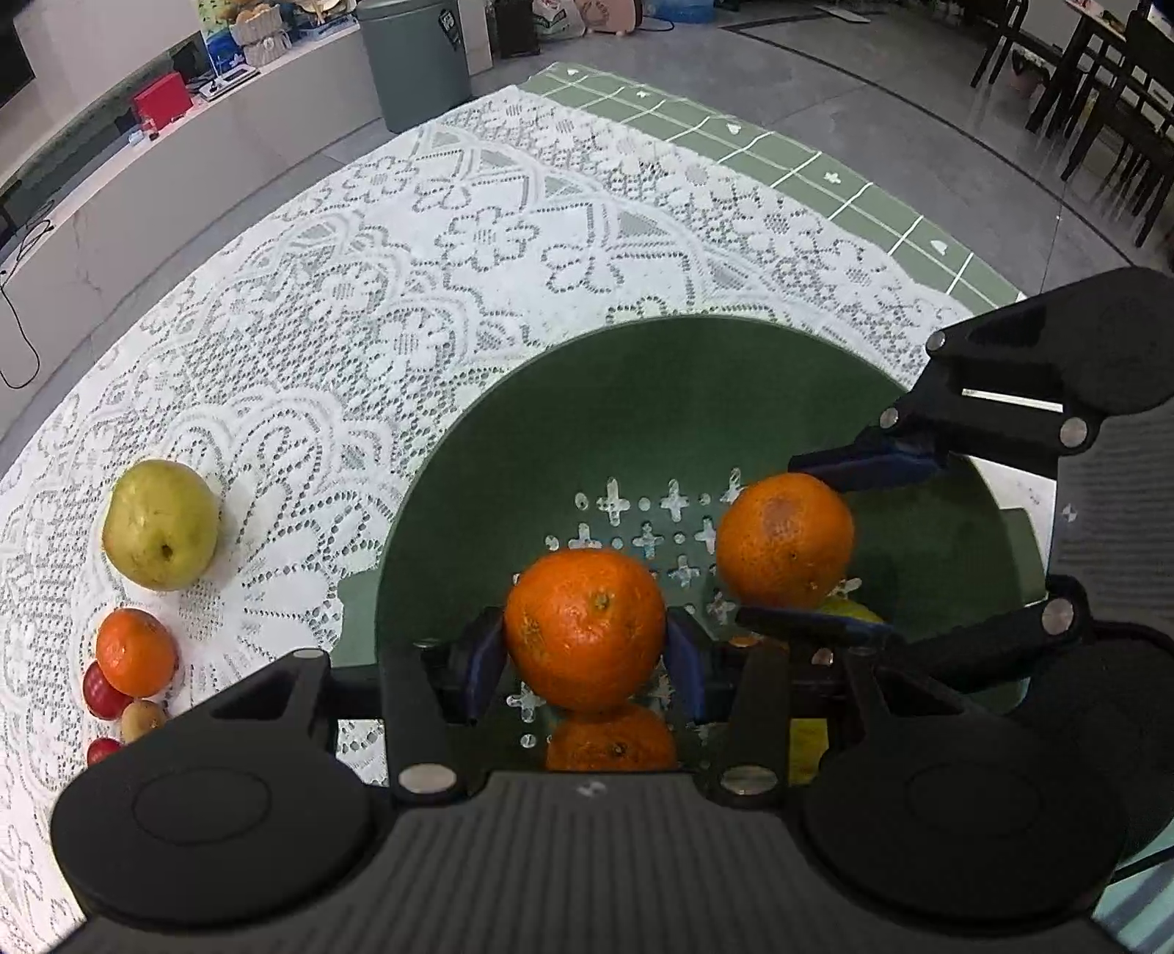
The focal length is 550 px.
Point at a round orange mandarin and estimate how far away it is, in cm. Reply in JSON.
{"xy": [585, 632], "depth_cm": 13.6}
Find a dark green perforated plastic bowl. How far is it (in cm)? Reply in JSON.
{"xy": [514, 412], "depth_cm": 17.6}
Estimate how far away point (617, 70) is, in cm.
130.9
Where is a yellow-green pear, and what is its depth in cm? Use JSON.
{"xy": [162, 524], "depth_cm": 18.8}
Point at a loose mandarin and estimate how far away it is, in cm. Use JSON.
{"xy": [136, 652], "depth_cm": 18.0}
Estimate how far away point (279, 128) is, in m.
1.015
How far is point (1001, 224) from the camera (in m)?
1.016
